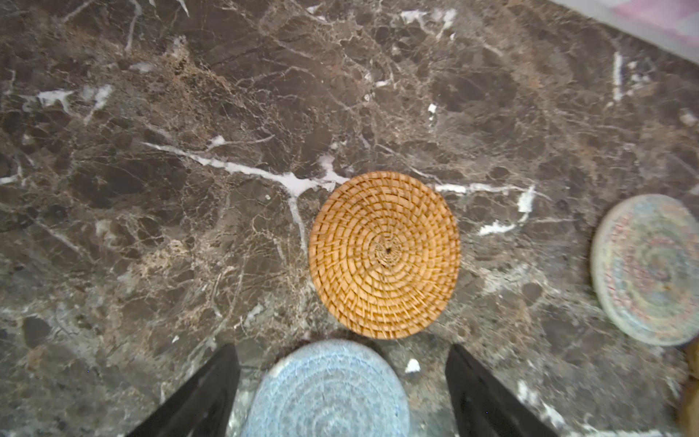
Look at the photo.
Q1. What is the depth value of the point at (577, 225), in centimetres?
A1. 18.8

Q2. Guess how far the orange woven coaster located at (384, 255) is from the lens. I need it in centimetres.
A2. 16.7

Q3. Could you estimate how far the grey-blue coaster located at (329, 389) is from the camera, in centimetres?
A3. 15.8

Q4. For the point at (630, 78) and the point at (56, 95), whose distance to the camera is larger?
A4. point at (630, 78)

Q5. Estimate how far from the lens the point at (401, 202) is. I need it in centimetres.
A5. 17.0

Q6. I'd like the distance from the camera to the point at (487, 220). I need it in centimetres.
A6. 18.1

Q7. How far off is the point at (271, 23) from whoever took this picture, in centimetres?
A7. 17.4

